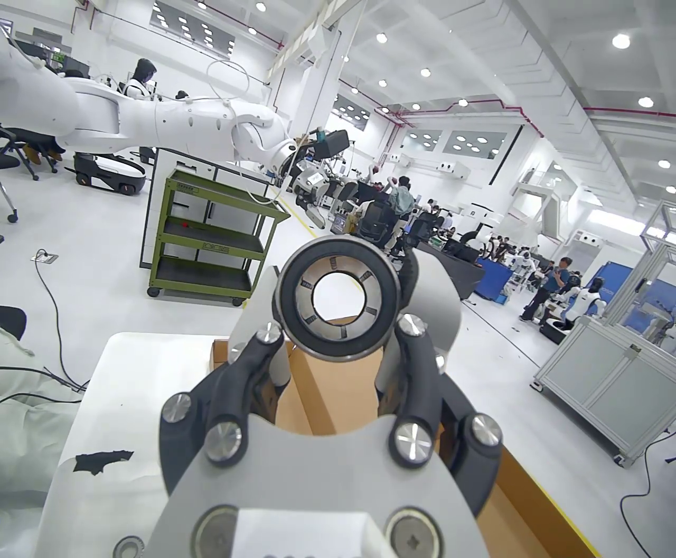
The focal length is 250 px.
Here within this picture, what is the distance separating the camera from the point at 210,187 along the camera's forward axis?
58.86 inches

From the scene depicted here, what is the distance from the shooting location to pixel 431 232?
3923 millimetres

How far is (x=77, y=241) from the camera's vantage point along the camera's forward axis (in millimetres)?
1682

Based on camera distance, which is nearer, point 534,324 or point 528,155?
point 534,324

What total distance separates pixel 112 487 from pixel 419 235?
161.39 inches

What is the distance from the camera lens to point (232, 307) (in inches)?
68.57

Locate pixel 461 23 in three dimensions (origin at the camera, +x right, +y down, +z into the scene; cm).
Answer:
(157.4, -296.9, 276.9)

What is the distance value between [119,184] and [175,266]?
5.773 ft

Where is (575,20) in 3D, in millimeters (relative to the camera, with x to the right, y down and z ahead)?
(2679, -2731, 2297)

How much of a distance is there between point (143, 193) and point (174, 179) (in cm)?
208.3

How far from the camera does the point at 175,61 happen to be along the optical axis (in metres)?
5.29

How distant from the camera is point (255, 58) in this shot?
5.89 m

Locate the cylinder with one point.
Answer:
(338, 339)

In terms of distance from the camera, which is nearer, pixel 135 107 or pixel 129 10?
pixel 135 107

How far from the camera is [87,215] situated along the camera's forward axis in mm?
2024

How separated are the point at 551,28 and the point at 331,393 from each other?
453.9cm

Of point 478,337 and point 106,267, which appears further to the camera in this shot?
point 478,337

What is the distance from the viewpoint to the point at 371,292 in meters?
0.11
